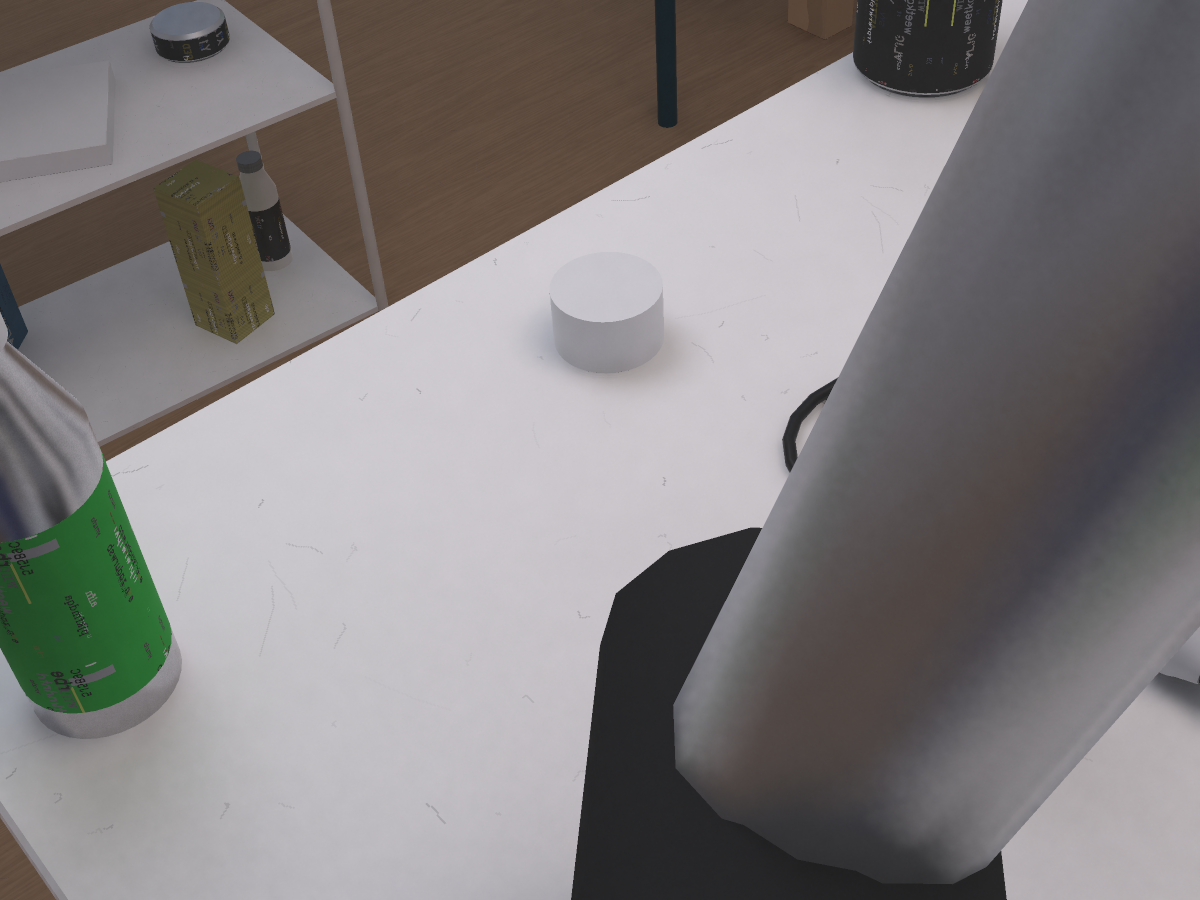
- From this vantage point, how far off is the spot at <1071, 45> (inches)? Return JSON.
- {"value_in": 7.4}
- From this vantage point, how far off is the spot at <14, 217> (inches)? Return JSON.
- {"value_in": 58.5}
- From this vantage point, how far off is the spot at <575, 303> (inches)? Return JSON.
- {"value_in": 24.7}
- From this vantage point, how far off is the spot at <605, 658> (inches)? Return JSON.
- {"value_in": 14.4}
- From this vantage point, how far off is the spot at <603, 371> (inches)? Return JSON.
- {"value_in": 25.0}
